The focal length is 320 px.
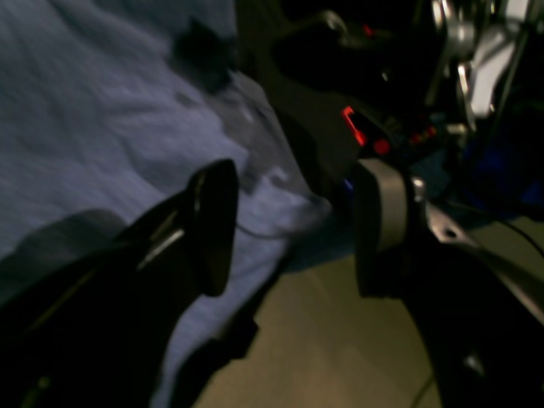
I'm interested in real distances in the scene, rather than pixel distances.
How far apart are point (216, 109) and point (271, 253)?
0.109 meters

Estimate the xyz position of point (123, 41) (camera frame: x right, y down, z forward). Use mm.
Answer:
(-87, -96, 198)

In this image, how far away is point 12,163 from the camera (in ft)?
0.496

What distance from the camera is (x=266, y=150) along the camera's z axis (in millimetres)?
251

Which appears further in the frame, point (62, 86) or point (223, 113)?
point (223, 113)

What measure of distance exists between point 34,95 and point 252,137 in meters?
0.129

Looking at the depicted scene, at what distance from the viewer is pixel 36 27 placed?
16.7 centimetres

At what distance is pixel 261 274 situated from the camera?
0.691 ft

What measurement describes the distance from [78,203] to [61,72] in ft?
0.223

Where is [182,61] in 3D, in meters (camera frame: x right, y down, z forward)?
(-0.060, -0.097, 0.222)

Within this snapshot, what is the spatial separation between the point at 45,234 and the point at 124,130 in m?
0.068

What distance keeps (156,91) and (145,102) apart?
11 millimetres

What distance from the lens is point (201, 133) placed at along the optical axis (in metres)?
0.215

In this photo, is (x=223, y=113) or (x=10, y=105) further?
(x=223, y=113)

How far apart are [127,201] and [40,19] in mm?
99

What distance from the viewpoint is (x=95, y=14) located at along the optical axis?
18.7 centimetres

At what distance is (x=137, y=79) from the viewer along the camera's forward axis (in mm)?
200

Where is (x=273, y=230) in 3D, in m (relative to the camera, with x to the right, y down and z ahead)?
(0.002, 0.019, 0.228)

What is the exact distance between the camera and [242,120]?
245mm

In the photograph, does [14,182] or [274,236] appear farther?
[274,236]

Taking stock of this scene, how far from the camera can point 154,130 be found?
0.197 m
